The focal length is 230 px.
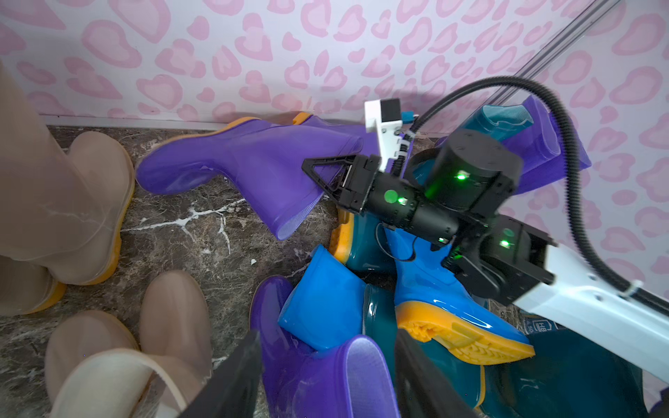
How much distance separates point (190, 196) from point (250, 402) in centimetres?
43.8

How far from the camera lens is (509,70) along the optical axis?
0.66 m

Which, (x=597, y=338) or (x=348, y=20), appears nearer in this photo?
(x=597, y=338)

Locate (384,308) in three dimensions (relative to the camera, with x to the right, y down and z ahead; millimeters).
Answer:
(98, 160, 398)

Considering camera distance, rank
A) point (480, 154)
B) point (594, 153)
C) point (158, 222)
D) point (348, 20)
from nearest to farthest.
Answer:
point (480, 154), point (158, 222), point (348, 20), point (594, 153)

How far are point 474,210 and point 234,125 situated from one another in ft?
1.31

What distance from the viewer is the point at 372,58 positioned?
51.8 centimetres

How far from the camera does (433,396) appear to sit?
0.203 feet

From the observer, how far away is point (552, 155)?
1.434ft

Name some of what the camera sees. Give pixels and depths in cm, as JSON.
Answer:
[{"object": "purple boot", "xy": [236, 163], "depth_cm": 36.1}]

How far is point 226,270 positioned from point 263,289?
0.272 ft

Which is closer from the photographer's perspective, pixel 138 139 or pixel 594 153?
pixel 138 139

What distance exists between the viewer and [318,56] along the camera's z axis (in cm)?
48.1

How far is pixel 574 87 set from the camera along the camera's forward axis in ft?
1.97

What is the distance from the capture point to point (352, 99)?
0.60 m

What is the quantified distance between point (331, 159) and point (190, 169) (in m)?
0.23

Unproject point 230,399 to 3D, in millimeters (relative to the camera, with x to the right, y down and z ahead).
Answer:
(-27, 51, 66)

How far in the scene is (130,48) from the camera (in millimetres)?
380
